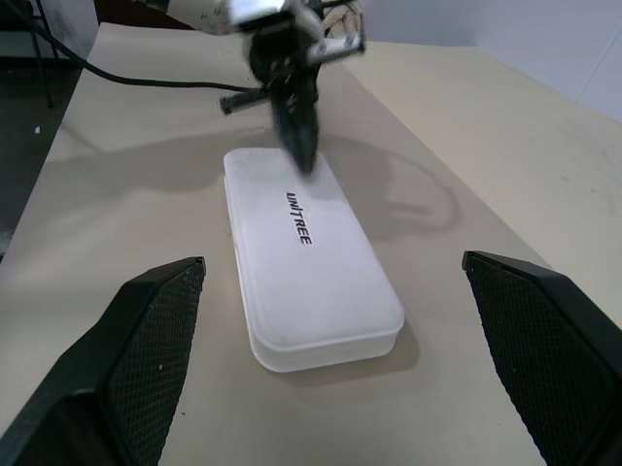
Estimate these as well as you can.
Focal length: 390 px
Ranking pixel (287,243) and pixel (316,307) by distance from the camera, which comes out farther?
pixel (287,243)
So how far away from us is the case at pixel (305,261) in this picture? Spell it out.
nine inches
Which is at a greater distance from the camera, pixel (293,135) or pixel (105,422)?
pixel (293,135)
